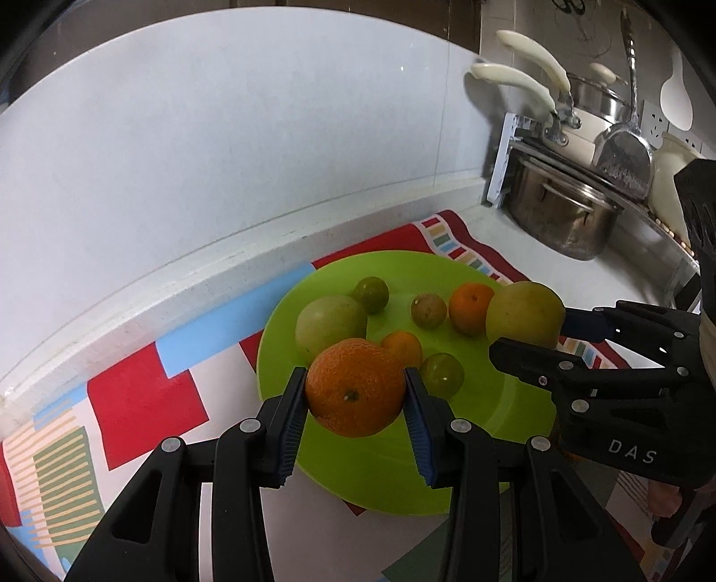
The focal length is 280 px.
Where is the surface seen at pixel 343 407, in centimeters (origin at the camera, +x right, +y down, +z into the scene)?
(-0.4, 3.5, 8.8)

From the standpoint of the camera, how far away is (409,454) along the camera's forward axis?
0.467 ft

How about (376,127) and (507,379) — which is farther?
(376,127)

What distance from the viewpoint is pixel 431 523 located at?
0.380 feet

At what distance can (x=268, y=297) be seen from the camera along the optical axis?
0.226 meters

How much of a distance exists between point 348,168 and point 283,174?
0.068m

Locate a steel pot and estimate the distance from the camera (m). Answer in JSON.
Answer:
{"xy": [564, 215], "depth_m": 0.283}

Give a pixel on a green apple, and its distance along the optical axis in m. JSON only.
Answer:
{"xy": [329, 324], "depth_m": 0.160}

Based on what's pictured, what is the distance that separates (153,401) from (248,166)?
193mm

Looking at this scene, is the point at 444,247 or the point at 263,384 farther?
the point at 444,247

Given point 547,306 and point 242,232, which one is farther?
point 242,232

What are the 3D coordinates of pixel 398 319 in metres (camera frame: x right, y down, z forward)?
(0.035, 0.013, 0.220)

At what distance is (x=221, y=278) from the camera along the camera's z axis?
206 millimetres

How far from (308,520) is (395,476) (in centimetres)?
5.7

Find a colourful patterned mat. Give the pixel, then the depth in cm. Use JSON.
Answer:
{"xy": [143, 398], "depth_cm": 15.6}

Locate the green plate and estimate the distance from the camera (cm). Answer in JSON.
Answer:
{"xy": [492, 403], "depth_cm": 16.5}

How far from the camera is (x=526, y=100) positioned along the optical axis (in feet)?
1.101

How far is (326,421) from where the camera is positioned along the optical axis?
0.093 metres

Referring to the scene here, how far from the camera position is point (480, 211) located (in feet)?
1.264

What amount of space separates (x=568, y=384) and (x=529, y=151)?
36.0 centimetres

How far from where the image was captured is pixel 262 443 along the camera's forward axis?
0.227 ft
